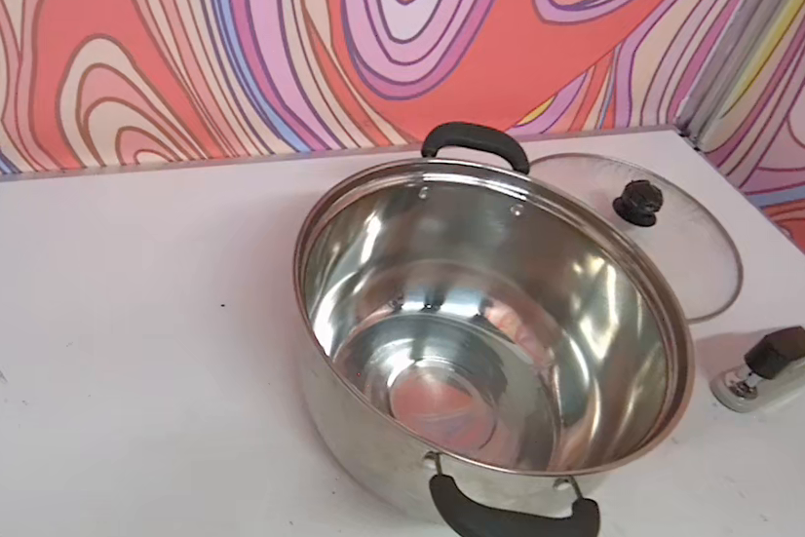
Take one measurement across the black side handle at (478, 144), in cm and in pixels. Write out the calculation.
True span ≈ 8.0 cm
Edge pixels: (427, 136), (525, 153)
Apparent span = √((525 - 427)² + (153 - 136)²) = 99 px
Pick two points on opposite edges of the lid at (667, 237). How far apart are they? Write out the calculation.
True span ≈ 23.6 cm
Edge pixels: (575, 153), (735, 299)
Apparent span = √((735 - 575)² + (299 - 153)²) = 217 px
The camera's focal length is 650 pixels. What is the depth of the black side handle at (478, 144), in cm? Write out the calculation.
Distance = focal length · true span / apparent span = 650 · 8.0 / 99 = 52.5 cm
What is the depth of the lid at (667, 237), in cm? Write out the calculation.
Distance = focal length · true span / apparent span = 650 · 23.6 / 217 = 70.7 cm
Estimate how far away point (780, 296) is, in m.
0.653
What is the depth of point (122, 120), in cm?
62.5
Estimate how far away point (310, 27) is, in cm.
63.1
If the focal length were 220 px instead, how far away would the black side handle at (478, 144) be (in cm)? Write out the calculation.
Distance = focal length · true span / apparent span = 220 · 8.0 / 99 = 17.8 cm
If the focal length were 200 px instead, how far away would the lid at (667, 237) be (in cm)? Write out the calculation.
Distance = focal length · true span / apparent span = 200 · 23.6 / 217 = 21.8 cm
